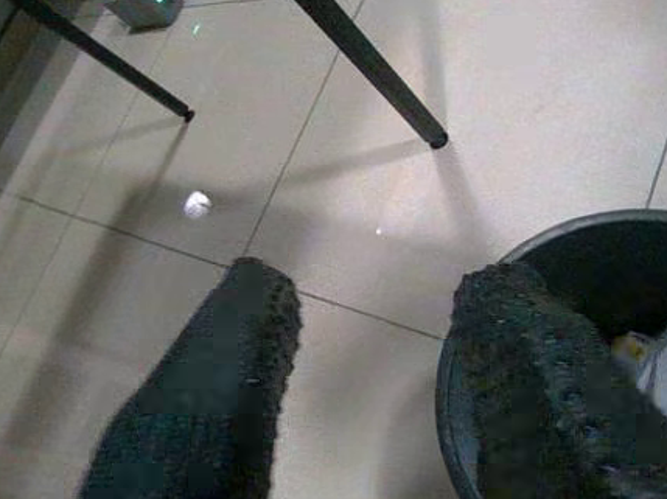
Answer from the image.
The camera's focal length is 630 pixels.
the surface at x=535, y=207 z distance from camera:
0.733 m
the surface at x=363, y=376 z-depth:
0.777 m
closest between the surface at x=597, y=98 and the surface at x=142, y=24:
the surface at x=597, y=98
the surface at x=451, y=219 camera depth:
0.790 m
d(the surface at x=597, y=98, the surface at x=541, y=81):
0.078 m
